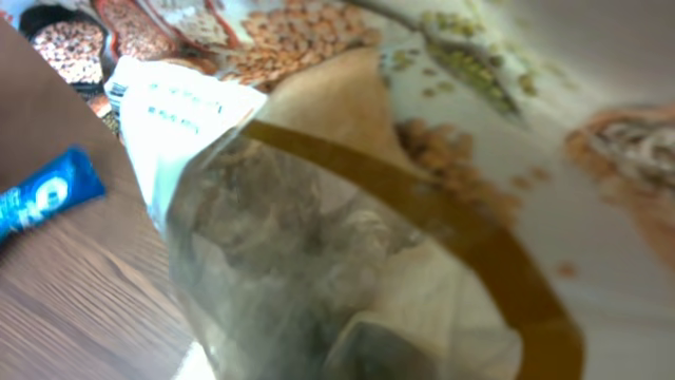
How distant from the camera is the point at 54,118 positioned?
437 mm

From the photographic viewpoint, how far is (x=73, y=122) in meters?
0.439

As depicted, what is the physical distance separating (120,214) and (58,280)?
0.294 ft

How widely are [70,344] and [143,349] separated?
2.81 inches

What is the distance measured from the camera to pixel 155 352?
357 mm

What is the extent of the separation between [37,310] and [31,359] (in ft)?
0.150

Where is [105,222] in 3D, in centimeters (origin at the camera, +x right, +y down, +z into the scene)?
(-26.9, 4.0, 39.9)

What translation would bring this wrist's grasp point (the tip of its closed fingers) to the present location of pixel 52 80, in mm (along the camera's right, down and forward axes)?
(-381, -180, 362)

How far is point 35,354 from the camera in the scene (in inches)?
13.27

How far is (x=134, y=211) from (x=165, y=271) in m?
0.085

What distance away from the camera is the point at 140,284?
0.380 metres

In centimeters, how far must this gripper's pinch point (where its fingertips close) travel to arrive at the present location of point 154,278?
36.1

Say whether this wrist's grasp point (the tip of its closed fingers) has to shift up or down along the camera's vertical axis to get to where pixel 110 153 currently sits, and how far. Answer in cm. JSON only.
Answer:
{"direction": "up", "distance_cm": 7.9}

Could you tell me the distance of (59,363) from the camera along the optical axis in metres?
0.338

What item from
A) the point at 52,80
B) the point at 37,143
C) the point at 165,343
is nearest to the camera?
the point at 165,343

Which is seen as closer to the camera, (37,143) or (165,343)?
(165,343)

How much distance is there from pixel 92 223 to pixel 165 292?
0.121 m

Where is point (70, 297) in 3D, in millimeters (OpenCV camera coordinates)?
(-282, 116, 362)

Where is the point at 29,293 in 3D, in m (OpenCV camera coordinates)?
(-0.320, 0.111, 0.355)

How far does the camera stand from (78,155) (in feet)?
1.263

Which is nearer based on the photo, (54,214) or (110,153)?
(54,214)

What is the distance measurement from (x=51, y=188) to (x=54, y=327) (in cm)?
14.4

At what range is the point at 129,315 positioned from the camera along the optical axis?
14.40 inches

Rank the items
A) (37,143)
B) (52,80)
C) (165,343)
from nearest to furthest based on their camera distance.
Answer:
(165,343), (37,143), (52,80)

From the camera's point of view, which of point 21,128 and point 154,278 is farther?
point 21,128

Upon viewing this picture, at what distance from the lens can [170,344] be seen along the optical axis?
36.2cm
